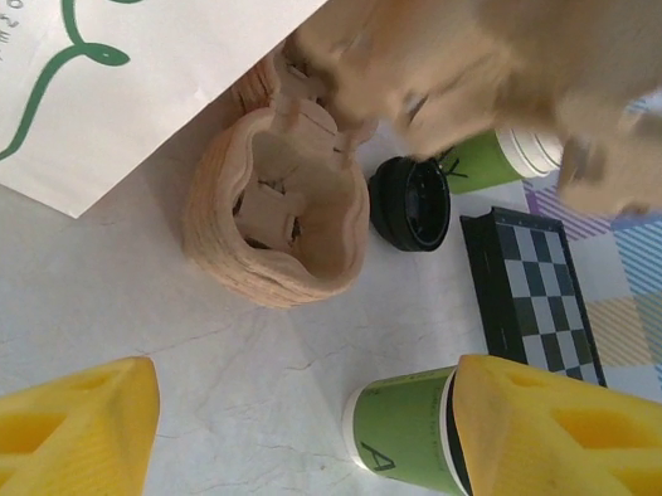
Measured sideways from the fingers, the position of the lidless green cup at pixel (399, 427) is 6 cm to the right.
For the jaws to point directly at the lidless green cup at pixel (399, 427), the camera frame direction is down.
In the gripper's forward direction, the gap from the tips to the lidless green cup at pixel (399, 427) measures 15 cm.
